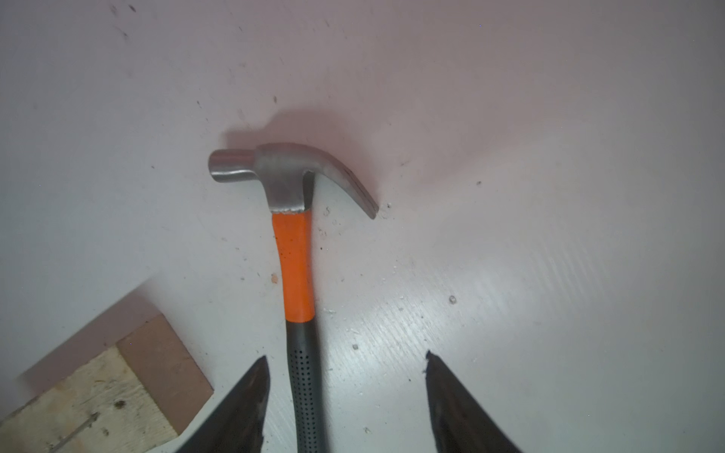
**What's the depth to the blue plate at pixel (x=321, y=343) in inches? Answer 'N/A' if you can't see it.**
N/A

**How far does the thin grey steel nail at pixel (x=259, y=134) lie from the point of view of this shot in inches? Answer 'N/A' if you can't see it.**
N/A

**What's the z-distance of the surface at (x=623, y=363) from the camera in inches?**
6.3 in.

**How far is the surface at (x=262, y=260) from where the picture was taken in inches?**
7.5 in.

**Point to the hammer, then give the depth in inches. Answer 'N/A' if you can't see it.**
(x=294, y=267), 6.8 in

